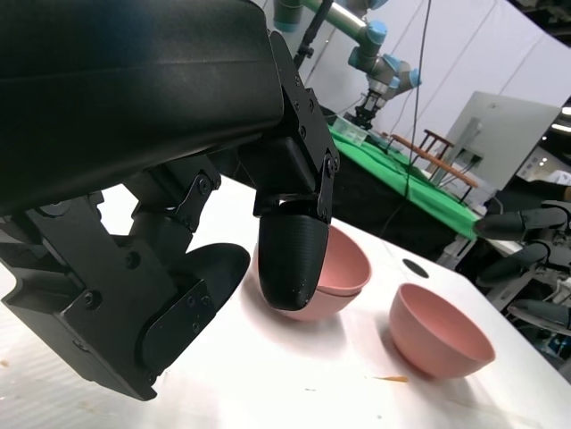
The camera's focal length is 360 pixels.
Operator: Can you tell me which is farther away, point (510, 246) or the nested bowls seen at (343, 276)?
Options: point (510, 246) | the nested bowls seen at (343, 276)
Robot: point (510, 246)
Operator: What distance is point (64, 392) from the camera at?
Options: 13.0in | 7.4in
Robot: 7.4in
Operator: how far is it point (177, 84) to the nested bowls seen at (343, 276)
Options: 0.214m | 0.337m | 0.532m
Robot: 0.337m
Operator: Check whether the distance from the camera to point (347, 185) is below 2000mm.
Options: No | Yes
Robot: Yes
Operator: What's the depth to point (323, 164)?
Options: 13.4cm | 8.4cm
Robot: 13.4cm
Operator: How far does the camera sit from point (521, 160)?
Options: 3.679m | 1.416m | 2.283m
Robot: 1.416m
